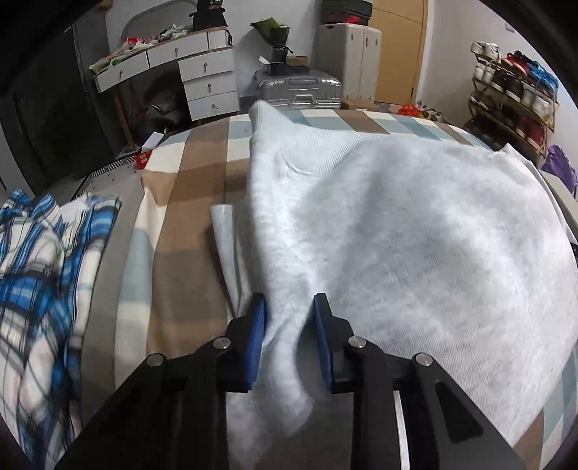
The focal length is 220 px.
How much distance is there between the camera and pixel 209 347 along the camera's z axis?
2.74 inches

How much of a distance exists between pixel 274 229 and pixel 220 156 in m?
0.159

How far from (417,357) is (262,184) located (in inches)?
4.97

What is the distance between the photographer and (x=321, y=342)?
84mm

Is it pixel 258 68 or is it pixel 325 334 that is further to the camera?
pixel 258 68

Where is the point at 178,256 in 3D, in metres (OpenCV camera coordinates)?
(-0.084, 0.008, 0.151)

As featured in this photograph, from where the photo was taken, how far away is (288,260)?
116 millimetres

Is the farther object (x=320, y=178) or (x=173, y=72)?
(x=173, y=72)

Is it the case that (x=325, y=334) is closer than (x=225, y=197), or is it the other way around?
(x=325, y=334)

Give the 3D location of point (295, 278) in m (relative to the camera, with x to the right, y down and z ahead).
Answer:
(0.002, 0.016, 0.111)

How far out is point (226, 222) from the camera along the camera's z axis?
0.136 metres

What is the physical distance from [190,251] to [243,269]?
5.8cm

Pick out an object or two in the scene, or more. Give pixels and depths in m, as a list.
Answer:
- blue-and-tan checked bedspread (188,181): 0.206 m

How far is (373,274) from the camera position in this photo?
4.77 inches

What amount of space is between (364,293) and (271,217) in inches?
2.66

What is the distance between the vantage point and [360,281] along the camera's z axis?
12.0 cm

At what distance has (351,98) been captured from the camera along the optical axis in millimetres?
1146

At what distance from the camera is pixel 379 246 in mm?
131
